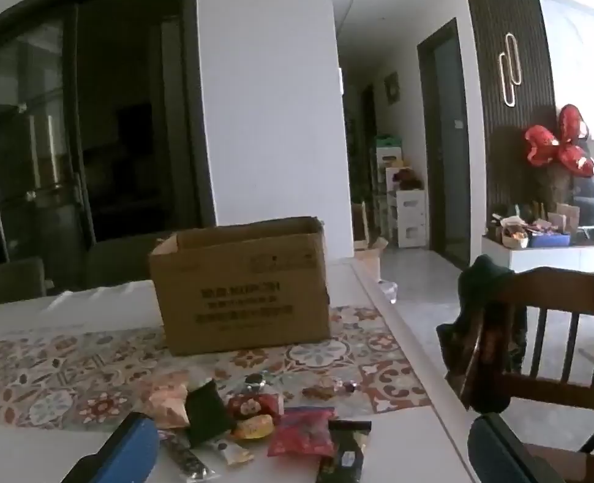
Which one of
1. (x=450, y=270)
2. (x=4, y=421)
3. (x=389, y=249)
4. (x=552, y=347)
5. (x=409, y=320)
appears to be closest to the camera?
(x=4, y=421)

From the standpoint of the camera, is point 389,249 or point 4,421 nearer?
point 4,421

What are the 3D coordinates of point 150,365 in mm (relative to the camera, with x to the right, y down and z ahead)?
(-210, 168, 485)

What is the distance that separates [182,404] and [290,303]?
7.72 inches

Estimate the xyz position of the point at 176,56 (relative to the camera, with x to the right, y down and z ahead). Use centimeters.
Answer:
(-59.0, -92.4, 163.6)

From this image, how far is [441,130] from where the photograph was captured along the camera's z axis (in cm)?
335.7

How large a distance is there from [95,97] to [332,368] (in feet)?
6.13

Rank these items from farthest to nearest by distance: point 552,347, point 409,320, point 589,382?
point 409,320 → point 552,347 → point 589,382

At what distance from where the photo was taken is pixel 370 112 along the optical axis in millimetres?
4606

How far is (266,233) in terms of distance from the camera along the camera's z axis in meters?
0.61

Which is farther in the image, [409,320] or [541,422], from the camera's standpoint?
[409,320]

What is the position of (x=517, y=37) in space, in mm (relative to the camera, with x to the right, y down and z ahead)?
(1552, -1574, 2138)

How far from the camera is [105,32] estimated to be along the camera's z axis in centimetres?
158.8

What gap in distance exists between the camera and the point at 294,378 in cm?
42.2

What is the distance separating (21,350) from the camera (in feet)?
1.87

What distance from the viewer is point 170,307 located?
483 mm

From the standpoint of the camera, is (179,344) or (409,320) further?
(409,320)

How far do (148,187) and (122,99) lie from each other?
0.49 meters

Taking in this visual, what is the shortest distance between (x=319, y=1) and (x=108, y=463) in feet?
5.93

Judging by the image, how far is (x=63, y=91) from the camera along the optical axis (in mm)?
1596

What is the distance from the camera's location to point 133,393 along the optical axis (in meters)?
0.41

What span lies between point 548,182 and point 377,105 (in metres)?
2.75

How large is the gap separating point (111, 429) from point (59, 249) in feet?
5.92
